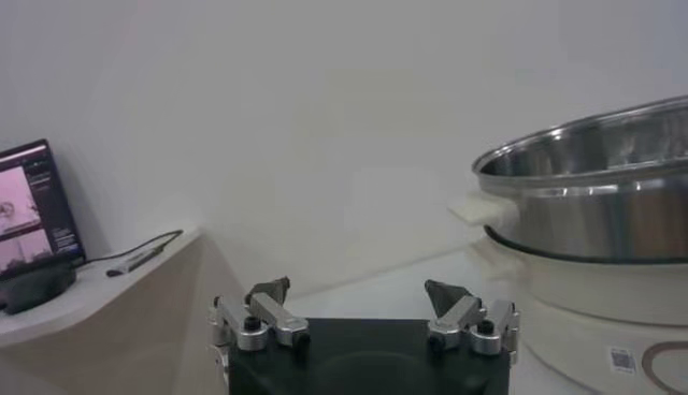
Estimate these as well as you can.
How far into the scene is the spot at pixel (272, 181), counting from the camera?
Somewhere near 28.1 in.
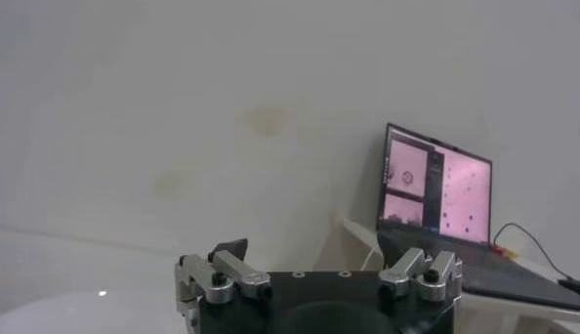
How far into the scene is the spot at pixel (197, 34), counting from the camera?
Somewhere near 25.2 in.
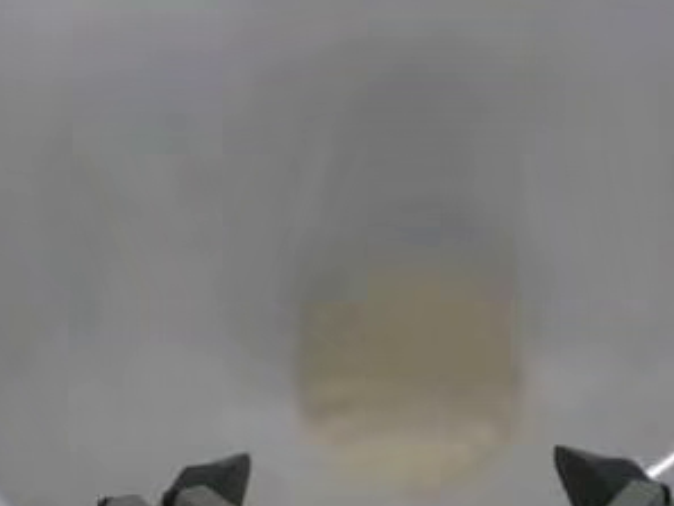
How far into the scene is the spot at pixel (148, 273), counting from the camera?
Somewhere near 9.8 in.
